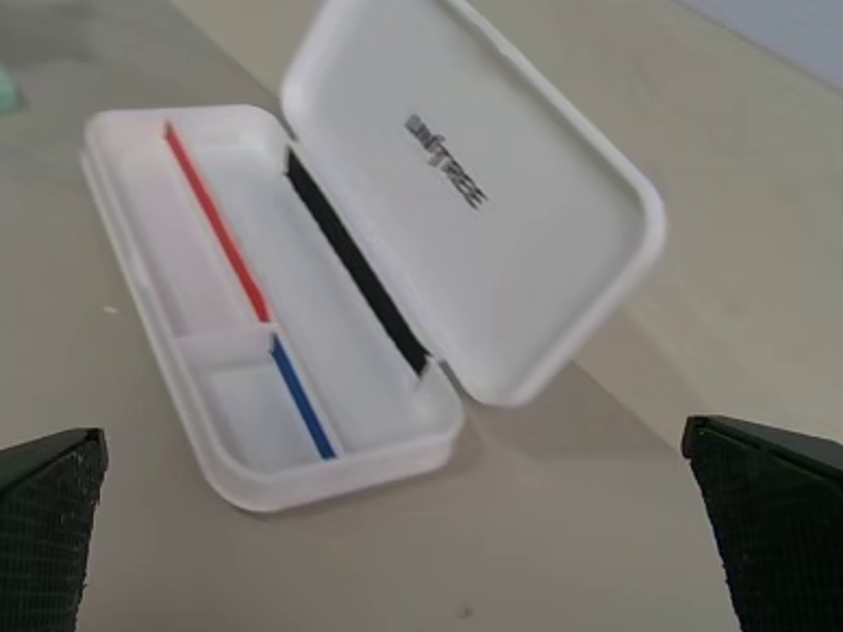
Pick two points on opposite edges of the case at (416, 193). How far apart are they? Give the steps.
Physical size ≈ 15.9 cm
Edge pixels: (161, 361), (565, 97)
Size in the image = √((565 - 161)² + (361 - 97)²) = 483 px
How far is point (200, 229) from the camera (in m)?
0.342
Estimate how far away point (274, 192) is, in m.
0.367
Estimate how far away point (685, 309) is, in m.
0.364
